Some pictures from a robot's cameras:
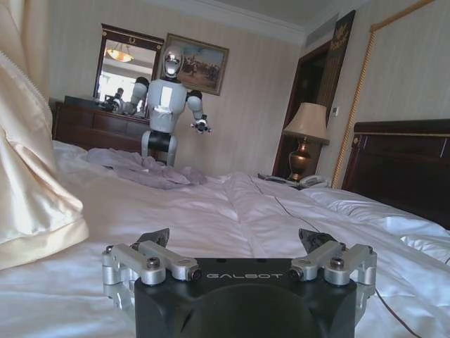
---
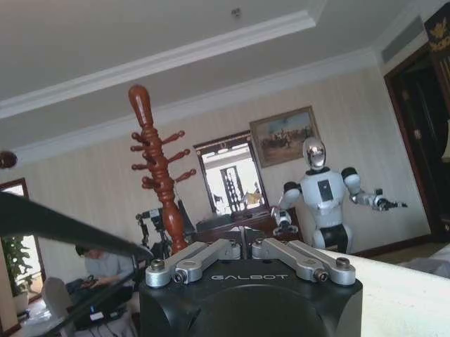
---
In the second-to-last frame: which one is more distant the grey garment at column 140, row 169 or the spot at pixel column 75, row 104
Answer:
The spot at pixel column 75, row 104.
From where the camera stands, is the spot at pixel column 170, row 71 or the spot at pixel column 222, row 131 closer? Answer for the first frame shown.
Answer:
The spot at pixel column 170, row 71.
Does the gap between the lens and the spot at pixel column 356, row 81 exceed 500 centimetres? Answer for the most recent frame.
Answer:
No.
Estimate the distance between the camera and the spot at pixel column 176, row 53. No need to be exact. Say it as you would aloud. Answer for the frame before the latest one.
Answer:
One hundred ninety-six centimetres.
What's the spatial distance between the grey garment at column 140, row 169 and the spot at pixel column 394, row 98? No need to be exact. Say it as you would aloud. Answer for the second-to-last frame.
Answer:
One hundred seventy-two centimetres.
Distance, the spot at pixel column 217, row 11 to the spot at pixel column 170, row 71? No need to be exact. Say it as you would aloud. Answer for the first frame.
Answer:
Two hundred seven centimetres.
